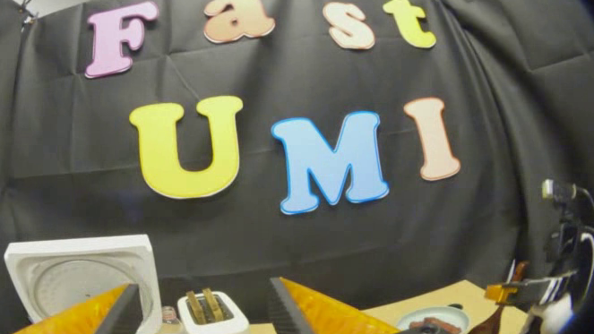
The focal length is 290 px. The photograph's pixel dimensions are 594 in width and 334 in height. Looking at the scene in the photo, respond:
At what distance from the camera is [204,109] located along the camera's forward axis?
2.798 feet

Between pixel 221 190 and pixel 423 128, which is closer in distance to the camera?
pixel 221 190

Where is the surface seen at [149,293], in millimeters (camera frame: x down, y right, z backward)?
(270, -246, -423)

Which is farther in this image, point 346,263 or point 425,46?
point 425,46

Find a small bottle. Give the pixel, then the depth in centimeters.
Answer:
(170, 333), 53.6 centimeters

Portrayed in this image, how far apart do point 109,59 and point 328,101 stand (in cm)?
80.2

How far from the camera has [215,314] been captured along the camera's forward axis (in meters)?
0.572

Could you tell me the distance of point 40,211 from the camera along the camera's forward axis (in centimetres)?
66.3

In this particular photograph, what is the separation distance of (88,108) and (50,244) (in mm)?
661

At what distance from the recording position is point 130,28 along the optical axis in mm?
819

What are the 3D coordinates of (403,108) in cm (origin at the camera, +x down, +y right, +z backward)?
(-22.5, 40.3, -98.1)

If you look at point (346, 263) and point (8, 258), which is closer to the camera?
point (8, 258)

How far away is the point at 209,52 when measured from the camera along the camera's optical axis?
34.28 inches

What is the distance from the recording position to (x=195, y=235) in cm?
82.1

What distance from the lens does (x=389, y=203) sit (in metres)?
0.942

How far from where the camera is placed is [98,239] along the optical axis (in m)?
0.384

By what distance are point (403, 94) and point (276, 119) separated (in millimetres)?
497

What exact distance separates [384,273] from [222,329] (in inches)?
24.76
